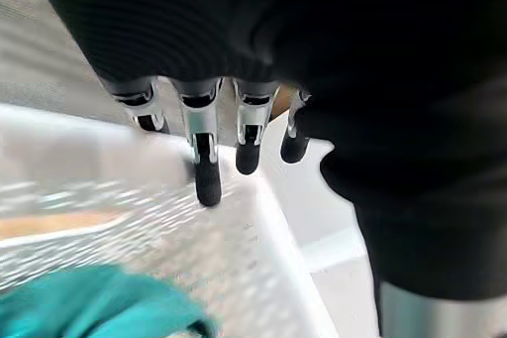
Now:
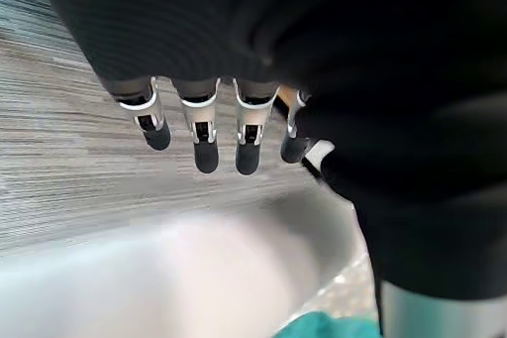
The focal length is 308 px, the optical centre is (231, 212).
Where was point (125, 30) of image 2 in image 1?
on the gripper
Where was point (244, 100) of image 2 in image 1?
on the gripper
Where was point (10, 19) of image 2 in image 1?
out of view
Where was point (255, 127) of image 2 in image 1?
on the gripper
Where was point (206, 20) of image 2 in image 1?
on the gripper
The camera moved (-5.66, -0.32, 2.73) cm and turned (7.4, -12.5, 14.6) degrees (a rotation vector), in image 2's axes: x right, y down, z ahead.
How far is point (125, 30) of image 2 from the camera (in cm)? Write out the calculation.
Match in image 1: it moves with the camera, so can't triangulate
Depth by eye ≈ 6.8 cm
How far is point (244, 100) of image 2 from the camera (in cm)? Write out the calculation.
Match in image 1: it moves with the camera, so can't triangulate
Depth by eye ≈ 13.1 cm
